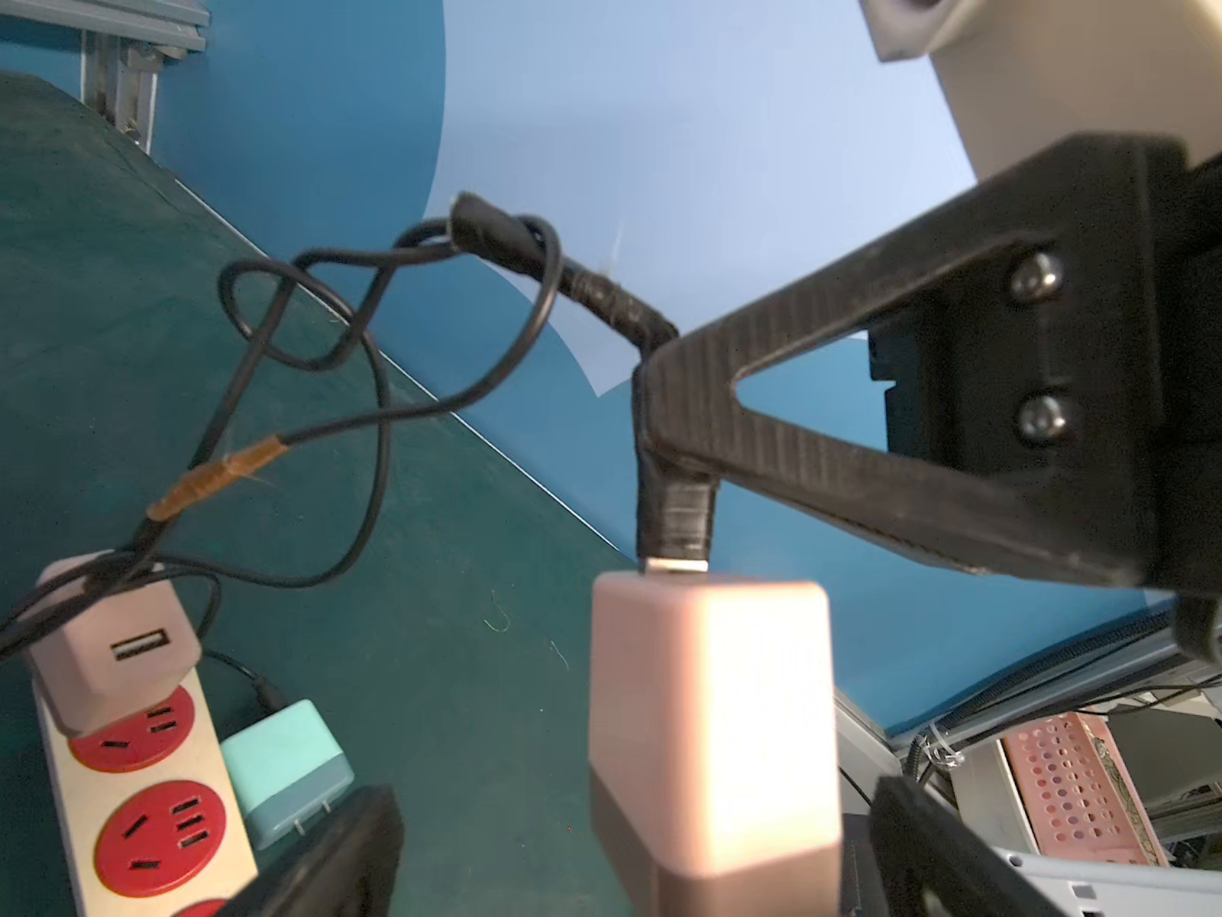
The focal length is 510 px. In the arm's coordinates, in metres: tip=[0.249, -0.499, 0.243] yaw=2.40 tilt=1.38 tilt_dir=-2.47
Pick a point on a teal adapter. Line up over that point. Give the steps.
Teal adapter: at (285, 770)
Going straight down, the gripper lands at: (637, 779)
Gap right in the image ≈ -0.041 m
Gap up in the image ≈ 0.056 m
Image right, in the arm's axes = (cos(yaw), sin(yaw)) = (cos(2.40), sin(2.40)) = (-0.737, 0.675)
Image up, in the arm's axes = (-sin(yaw), cos(yaw)) = (-0.675, -0.737)
Move = gap right × image right + gap up × image up = -0.041 × (-0.737, 0.675) + 0.056 × (-0.675, -0.737) = (-0.008, -0.069) m
Target = tip + move = (0.249, -0.499) + (-0.008, -0.069) = (0.241, -0.568) m
Distance to move = √((-0.008)² + (-0.069)²) = 0.069 m
Lined up before moving (within 0.02 m)? 0.069 ≥ 0.02, so no
